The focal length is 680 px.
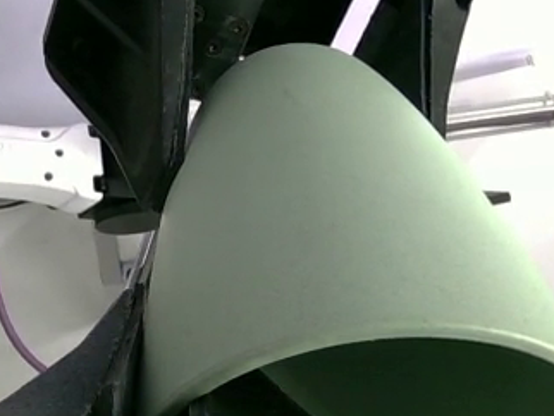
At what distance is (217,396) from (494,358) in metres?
0.063

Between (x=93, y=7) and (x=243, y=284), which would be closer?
(x=243, y=284)

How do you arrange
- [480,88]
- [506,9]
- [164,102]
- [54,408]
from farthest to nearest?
[480,88] > [506,9] > [164,102] > [54,408]

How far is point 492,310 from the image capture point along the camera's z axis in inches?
3.50

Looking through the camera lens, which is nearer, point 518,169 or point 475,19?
point 475,19

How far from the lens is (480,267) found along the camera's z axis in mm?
97

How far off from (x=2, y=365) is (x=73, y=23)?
3.409ft

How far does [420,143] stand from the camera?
128mm

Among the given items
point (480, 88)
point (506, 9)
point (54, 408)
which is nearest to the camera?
point (54, 408)

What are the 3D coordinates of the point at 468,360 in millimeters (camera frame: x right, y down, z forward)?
(37, 29, 134)

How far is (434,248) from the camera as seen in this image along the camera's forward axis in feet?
0.318

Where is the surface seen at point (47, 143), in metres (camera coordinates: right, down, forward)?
(-0.179, -0.051, 0.510)

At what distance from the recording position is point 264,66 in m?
0.155

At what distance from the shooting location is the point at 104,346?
0.105m

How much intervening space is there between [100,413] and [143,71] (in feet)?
0.331

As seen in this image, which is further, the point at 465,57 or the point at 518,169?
the point at 518,169

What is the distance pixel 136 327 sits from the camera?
4.62 inches

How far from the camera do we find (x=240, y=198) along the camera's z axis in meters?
0.112

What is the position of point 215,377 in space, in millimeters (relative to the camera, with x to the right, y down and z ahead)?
(-8, 23, 89)

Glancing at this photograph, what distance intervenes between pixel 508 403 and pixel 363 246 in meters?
0.051

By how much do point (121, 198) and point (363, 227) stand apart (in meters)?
0.459

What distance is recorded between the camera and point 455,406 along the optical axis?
0.133 m

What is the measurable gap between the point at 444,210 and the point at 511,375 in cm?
3.8
